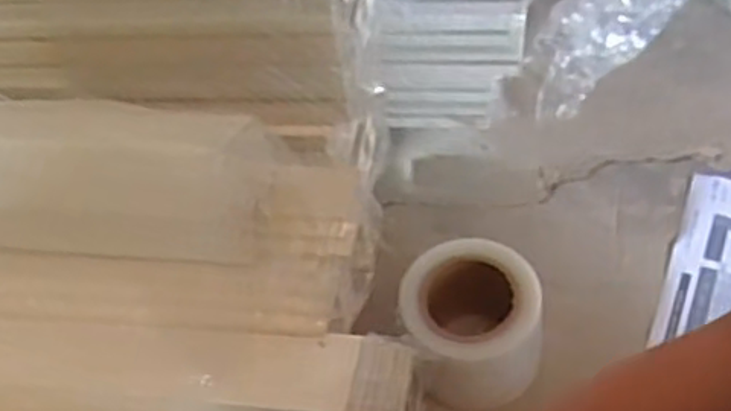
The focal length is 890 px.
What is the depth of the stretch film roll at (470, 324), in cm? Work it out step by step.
Endpoints: (470, 238), (470, 410)
Physical size ≈ 15.7 cm
Apparent size = 410 - 238 = 172 px
Depth = focal length * physical size / apparent size = 890 * 15.7 / 172 = 81.2 cm
